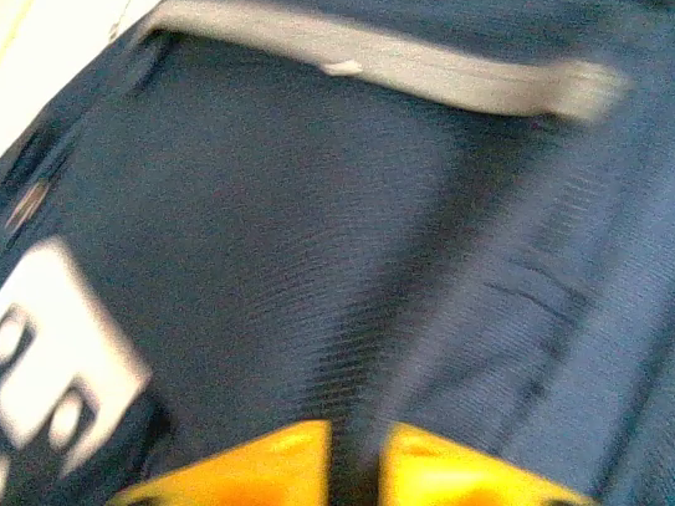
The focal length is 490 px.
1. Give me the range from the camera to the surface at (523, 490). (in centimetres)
6.6
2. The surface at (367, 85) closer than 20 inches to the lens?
yes
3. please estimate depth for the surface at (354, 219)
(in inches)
5.5
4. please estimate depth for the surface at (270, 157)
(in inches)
6.6
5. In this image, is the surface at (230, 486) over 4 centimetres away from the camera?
yes
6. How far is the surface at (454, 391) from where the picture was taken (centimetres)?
10.2
